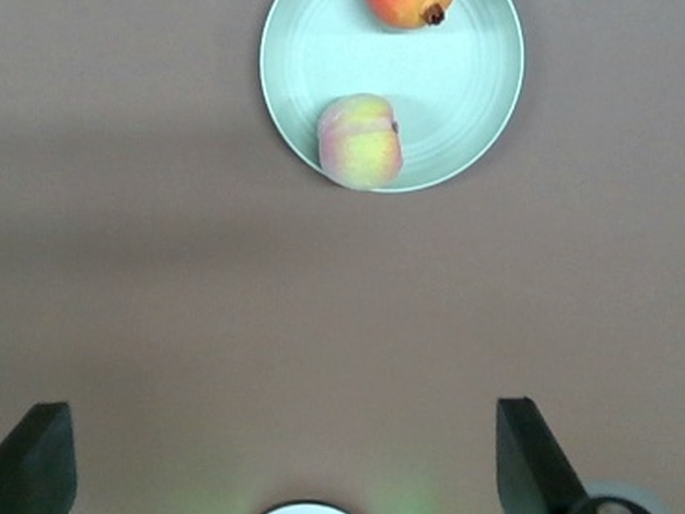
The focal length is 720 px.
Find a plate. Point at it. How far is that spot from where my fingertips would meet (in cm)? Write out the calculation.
Where the fingertips would meet: pixel (285, 412), depth ≈ 16.4 cm
Plate: pixel (450, 78), depth ≈ 62.9 cm
Forward = object depth - fingertip depth = 62.9 - 16.4 = 46.5 cm
Right of the fingertips ≈ 11.3 cm
Down from the fingertips ≈ -12.3 cm
Distance = √(forward² + right² + down²) = √(46.5² + 11.3² + (-12.3)²) = 49.4 cm
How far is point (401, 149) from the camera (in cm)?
63.5
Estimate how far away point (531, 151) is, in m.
0.646
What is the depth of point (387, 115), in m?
0.583
